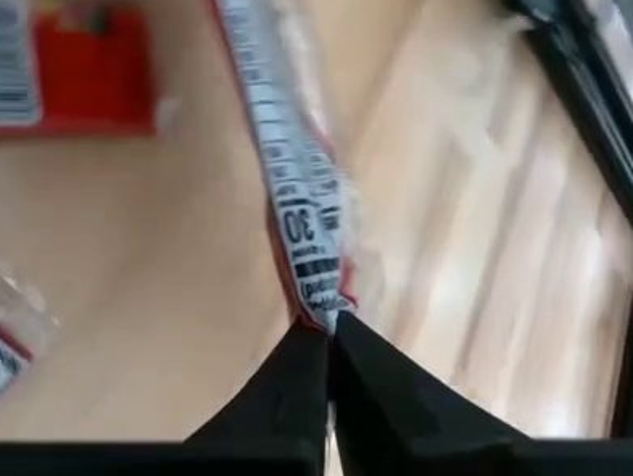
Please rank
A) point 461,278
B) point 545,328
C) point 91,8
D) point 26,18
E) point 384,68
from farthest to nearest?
1. point 545,328
2. point 461,278
3. point 384,68
4. point 91,8
5. point 26,18

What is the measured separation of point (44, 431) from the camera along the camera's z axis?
0.528 ft

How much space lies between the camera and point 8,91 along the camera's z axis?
0.144 meters

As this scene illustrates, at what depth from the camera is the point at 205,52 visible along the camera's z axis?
0.702ft

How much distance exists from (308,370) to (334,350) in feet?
0.041

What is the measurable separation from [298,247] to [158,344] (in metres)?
0.111

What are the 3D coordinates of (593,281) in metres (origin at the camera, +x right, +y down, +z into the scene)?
(0.242, 0.038, 0.472)

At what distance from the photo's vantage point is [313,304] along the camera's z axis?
99mm

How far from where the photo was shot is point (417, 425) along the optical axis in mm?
62

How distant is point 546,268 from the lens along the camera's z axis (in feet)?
1.349

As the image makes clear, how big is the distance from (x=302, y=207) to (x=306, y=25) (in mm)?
179

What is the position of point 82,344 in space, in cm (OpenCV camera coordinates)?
(-7.9, 3.6, 17.2)

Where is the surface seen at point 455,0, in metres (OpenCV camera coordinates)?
(0.089, -0.154, 0.345)

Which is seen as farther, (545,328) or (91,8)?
(545,328)

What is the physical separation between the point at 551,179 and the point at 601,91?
10.4cm

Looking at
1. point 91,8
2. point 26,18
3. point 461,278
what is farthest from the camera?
point 461,278

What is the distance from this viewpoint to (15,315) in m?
0.155

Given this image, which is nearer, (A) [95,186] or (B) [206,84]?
(A) [95,186]

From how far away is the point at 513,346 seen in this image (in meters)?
0.371

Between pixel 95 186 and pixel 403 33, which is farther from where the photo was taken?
pixel 403 33

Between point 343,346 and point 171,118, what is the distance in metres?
0.144

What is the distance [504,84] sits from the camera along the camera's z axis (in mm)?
382

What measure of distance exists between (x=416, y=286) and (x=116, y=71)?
0.640 feet
